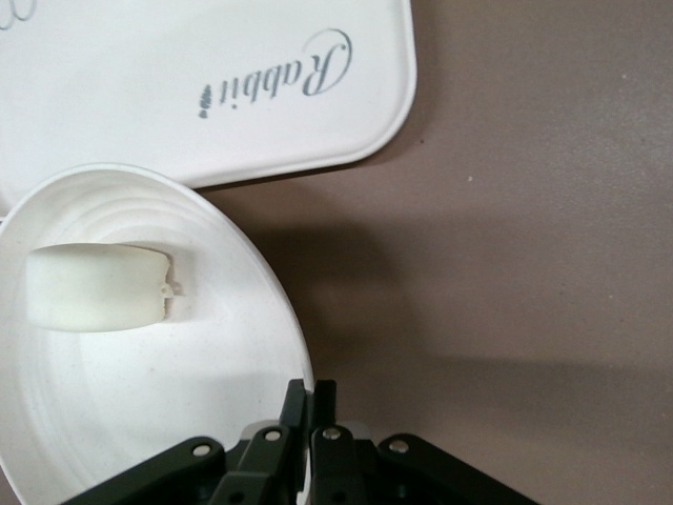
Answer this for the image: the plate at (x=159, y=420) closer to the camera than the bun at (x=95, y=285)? Nope
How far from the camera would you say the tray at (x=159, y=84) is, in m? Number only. 0.221
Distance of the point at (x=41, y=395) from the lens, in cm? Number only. 23.3
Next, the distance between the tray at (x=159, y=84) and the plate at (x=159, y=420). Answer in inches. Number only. 7.1
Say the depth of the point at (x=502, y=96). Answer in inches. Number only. 6.5
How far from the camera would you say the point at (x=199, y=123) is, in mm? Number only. 214
